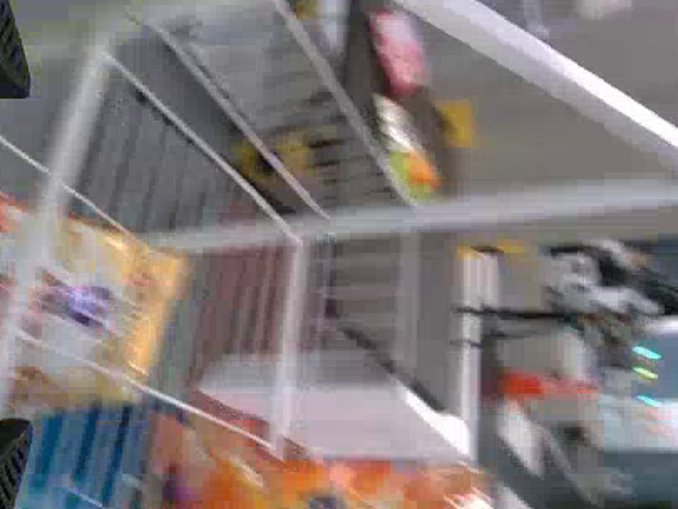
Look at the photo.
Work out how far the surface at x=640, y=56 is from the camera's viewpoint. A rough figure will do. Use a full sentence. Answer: In camera coordinates, the surface at x=640, y=56 has a depth of 175 centimeters.
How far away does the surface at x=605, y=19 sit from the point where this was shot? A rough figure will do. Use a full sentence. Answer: From the lens, the surface at x=605, y=19 is about 180 centimeters away.
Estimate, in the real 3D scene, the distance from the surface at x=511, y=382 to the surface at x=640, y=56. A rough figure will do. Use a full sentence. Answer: The Euclidean distance from the surface at x=511, y=382 to the surface at x=640, y=56 measures 462 centimeters.
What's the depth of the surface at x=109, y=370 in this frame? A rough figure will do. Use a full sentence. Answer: The range from the camera to the surface at x=109, y=370 is 53 centimeters.
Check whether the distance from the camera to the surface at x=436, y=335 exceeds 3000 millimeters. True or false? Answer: False.
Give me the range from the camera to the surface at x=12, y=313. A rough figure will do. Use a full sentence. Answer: In camera coordinates, the surface at x=12, y=313 has a depth of 28 centimeters.
